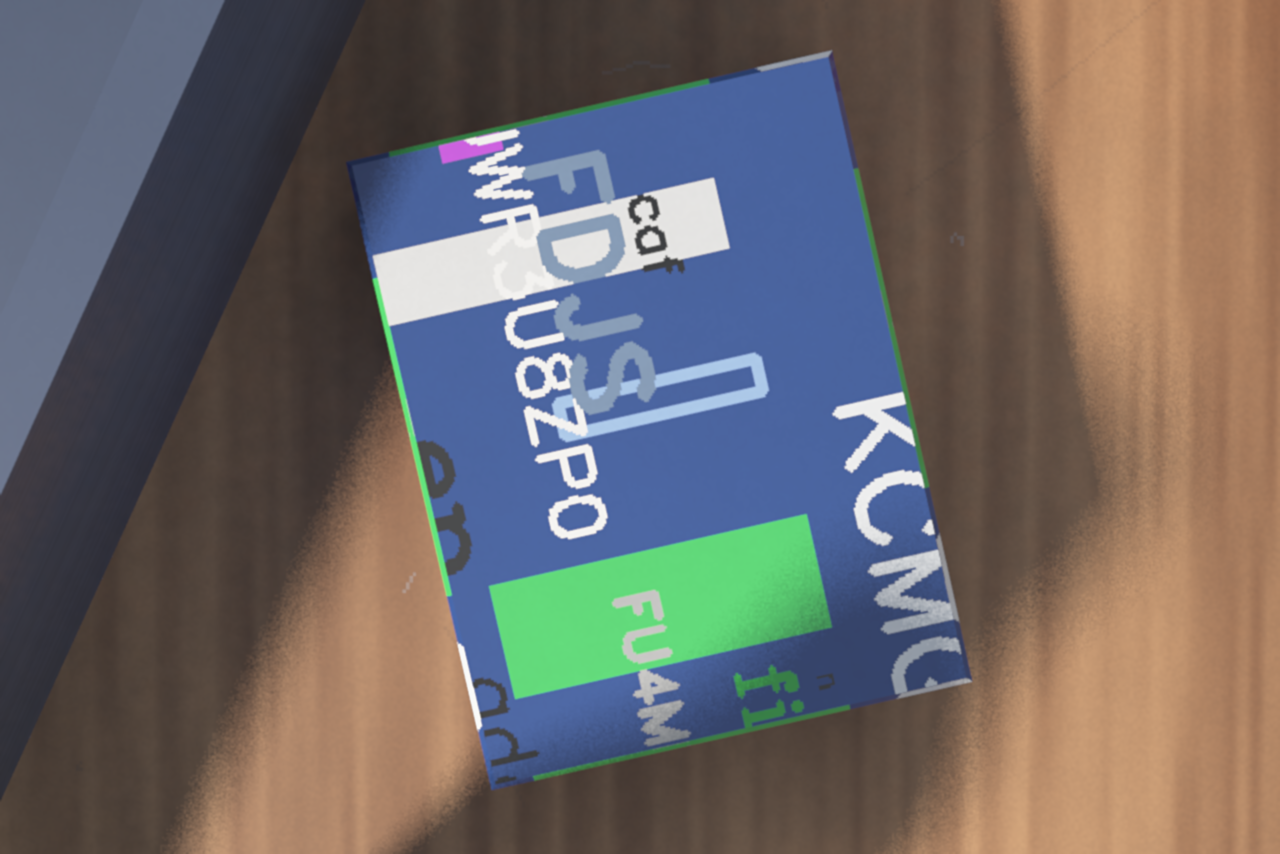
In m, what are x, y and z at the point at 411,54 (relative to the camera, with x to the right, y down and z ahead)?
(-0.034, -0.056, 0.305)

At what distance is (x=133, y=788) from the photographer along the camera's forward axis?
1.016 feet

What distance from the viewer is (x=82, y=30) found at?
302 millimetres

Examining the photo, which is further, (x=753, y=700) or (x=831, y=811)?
(x=831, y=811)

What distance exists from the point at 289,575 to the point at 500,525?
0.044 m

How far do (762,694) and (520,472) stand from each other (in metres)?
0.045

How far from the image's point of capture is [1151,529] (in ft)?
1.011

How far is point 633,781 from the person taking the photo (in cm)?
31.0

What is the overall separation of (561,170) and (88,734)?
0.113m

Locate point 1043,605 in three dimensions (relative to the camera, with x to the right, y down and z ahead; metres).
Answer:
(0.061, 0.027, 0.309)

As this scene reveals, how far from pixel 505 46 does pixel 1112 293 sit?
9.8 cm

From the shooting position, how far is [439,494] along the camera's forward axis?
11.05 inches

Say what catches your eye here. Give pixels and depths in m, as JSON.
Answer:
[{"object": "box", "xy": [660, 420], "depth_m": 0.280}]

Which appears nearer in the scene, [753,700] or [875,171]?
[753,700]

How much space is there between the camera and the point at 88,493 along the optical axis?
27.5 cm

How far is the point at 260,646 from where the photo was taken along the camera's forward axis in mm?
309

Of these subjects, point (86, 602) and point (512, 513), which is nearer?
point (512, 513)

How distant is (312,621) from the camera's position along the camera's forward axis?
30.9 centimetres
